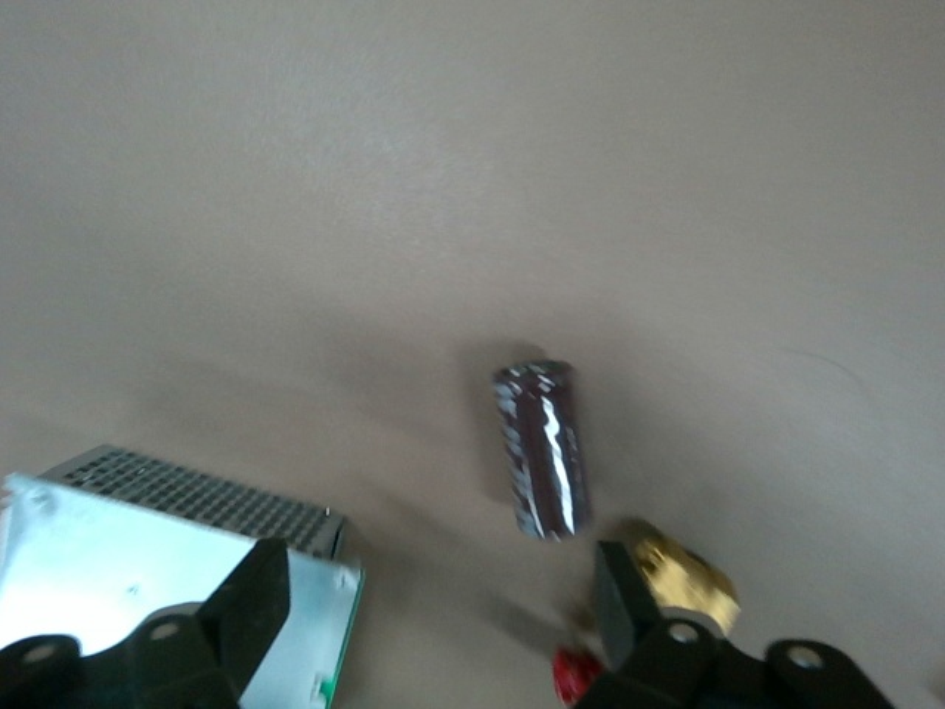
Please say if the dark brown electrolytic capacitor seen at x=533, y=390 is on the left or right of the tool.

Easy: right.

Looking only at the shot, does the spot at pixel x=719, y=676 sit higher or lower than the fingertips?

The spot at pixel x=719, y=676 is lower in the shot.

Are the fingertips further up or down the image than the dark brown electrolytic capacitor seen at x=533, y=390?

In the image, the fingertips appear further down.

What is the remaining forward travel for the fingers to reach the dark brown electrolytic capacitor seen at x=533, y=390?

4.5 cm ahead.

